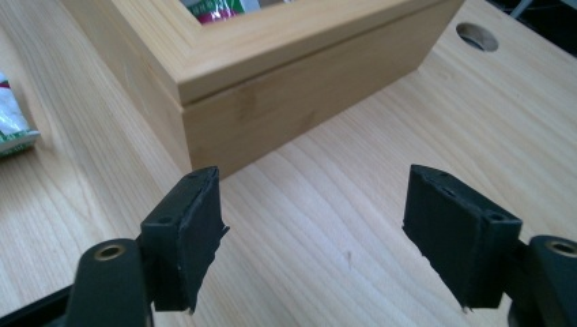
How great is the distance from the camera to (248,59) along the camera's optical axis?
11.6cm

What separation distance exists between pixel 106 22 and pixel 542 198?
307 millimetres

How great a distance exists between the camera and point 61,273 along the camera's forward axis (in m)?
0.142

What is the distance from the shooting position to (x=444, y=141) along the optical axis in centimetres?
23.2

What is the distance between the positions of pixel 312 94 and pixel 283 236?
3.30 inches

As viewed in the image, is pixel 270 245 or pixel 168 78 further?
pixel 270 245

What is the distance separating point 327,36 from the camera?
0.139 meters

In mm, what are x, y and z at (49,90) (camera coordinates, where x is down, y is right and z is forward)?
(-48, -156, 192)

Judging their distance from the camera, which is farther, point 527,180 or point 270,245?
point 527,180

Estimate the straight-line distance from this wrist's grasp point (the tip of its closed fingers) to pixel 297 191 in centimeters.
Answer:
7.6

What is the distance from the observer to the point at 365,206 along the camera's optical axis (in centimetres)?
19.0

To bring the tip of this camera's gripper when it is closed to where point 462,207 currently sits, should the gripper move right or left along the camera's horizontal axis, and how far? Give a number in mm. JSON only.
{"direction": "right", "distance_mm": 32}

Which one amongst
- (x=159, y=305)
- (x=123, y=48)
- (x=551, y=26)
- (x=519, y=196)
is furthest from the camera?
(x=551, y=26)

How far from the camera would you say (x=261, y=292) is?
0.503 feet

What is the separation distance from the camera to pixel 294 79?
0.148 meters

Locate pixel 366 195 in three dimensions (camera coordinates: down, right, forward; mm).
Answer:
(21, 52, 195)

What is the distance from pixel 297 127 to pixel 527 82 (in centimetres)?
26.1

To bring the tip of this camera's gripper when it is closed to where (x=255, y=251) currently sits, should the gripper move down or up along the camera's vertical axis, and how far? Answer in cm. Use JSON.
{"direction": "down", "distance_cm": 4.2}

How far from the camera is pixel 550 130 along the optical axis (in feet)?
0.864

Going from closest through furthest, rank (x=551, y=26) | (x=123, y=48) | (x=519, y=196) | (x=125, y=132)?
(x=123, y=48), (x=125, y=132), (x=519, y=196), (x=551, y=26)

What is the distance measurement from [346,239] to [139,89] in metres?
0.144

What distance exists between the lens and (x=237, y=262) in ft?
0.521

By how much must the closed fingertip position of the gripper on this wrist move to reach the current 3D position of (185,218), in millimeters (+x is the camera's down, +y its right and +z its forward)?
(6, -32, -45)

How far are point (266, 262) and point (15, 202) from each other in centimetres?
13.5

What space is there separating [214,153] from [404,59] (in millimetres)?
171

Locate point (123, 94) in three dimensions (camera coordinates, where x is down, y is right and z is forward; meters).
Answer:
(-0.047, -0.112, 0.200)

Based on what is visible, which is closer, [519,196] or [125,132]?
[125,132]
